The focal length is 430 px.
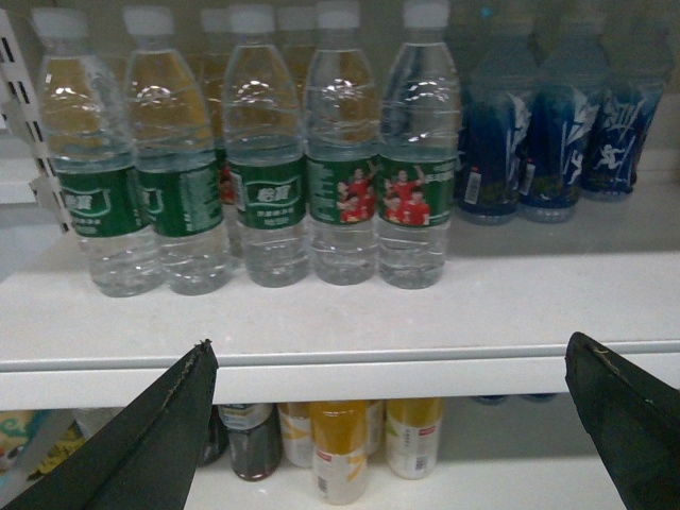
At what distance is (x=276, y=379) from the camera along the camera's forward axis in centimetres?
31.2

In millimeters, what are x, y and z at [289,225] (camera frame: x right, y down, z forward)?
(-50, -34, 365)

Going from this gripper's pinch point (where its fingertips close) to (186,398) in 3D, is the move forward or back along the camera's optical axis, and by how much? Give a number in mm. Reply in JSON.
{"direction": "back", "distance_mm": 18}

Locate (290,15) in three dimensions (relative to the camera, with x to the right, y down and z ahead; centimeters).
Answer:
(-4.8, -20.8, 35.2)

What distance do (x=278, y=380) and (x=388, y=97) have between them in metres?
0.23

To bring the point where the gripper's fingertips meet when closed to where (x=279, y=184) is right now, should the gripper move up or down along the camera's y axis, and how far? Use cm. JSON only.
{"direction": "up", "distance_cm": 8.9}

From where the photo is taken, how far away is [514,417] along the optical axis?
62.1cm

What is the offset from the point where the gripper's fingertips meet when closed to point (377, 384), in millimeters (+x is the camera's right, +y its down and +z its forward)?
(13, 64, 215)

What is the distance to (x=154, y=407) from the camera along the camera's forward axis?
0.08m

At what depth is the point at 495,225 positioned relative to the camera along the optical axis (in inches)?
19.74

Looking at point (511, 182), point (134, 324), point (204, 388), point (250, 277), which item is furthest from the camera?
point (511, 182)

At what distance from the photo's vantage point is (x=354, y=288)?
1.288 feet

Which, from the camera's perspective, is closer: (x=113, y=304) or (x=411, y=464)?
(x=113, y=304)

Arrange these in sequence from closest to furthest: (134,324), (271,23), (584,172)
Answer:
(271,23), (134,324), (584,172)

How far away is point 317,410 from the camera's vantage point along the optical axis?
1.506ft

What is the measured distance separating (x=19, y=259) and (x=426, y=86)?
65.2 cm

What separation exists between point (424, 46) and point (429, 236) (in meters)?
0.14

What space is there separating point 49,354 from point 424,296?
29.9 cm

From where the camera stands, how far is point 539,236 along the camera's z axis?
0.48 m

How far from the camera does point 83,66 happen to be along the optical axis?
307 mm

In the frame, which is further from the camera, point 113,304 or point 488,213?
point 488,213

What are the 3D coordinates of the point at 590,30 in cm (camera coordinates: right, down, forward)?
(24.1, -23.6, 42.3)

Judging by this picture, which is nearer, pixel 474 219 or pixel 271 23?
pixel 271 23

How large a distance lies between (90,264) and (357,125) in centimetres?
25.6

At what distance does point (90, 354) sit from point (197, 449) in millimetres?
279

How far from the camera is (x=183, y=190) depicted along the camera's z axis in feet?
1.09

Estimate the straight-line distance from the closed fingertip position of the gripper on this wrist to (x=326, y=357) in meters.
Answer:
0.22
